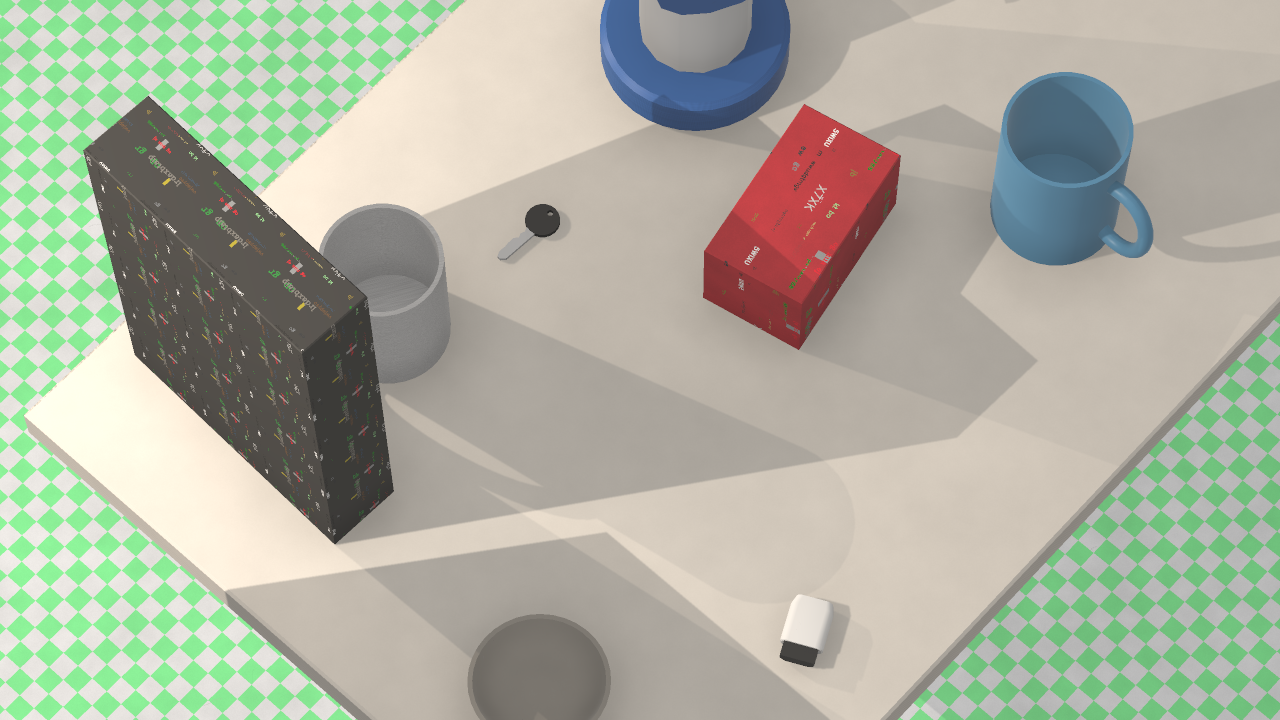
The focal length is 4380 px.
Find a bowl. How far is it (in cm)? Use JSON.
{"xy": [539, 672], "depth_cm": 269.2}
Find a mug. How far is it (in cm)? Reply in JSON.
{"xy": [395, 284], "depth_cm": 280.6}
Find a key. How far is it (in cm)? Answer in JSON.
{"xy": [534, 227], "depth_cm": 282.4}
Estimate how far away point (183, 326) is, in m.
2.64
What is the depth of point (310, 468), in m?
2.65
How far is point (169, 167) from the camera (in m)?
2.53
